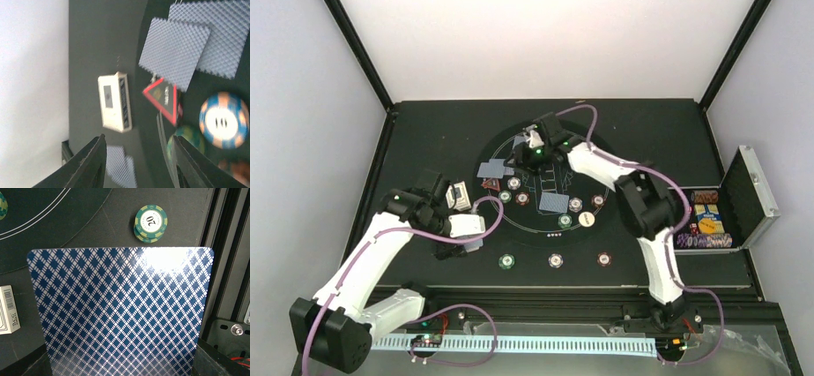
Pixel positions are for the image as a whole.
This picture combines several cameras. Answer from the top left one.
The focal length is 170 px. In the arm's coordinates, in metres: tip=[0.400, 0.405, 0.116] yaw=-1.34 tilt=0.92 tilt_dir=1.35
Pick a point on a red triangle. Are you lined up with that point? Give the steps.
Red triangle: at (163, 96)
Spot straight below the gripper: (209, 117)
Gap right in the image: about -0.057 m
Gap up in the image: about 0.011 m
Image right, in the arm's axes = (cos(yaw), sin(yaw)) = (cos(-1.34), sin(-1.34)) = (0.229, -0.973)
Image up, in the arm's axes = (-sin(yaw), cos(yaw)) = (0.973, 0.229)
Move = gap right * image right + gap up * image up = -0.057 * (0.229, -0.973) + 0.011 * (0.973, 0.229) = (-0.002, 0.058) m
New position = tip + move = (0.400, 0.405) + (-0.002, 0.058) = (0.398, 0.463) m
Distance to move = sqrt((-0.002)^2 + 0.058^2) = 0.058 m
Lined up (within 0.02 m)? 0.058 >= 0.02, so no
